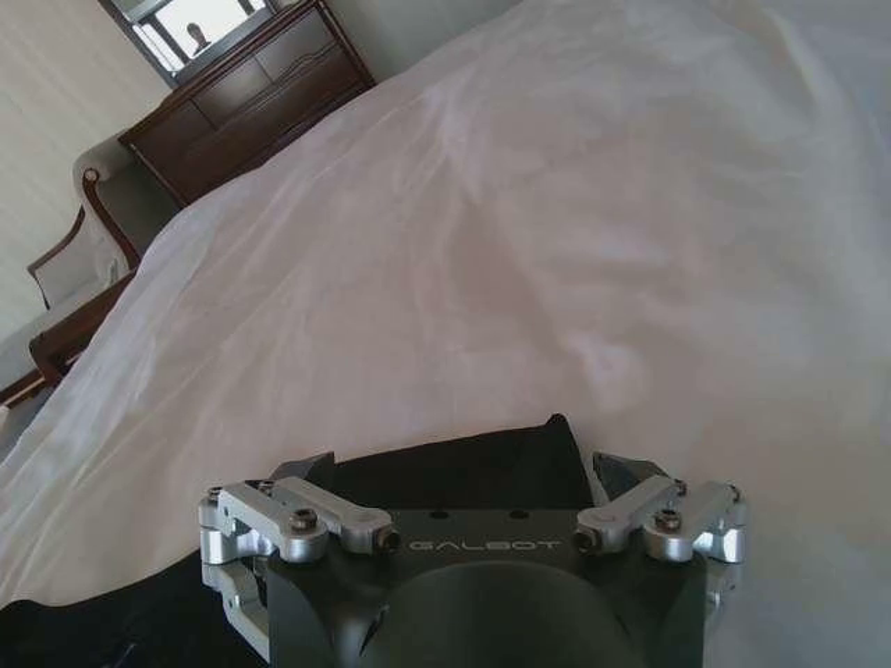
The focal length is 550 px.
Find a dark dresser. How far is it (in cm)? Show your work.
Pixel: (295, 68)
Edges: (152, 170), (344, 35)
Apparent size = √((344 − 152)² + (170 − 35)²) = 235 px
Real size ≈ 112.3 cm
Depth = focal length × real size / apparent size = 550 × 112.3 / 235 = 262.8 cm
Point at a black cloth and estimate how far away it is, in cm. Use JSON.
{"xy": [164, 619], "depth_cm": 26.8}
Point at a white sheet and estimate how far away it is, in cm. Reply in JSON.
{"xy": [607, 216], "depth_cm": 33.5}
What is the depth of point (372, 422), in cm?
31.3
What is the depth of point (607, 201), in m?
0.346
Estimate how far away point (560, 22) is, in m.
0.684
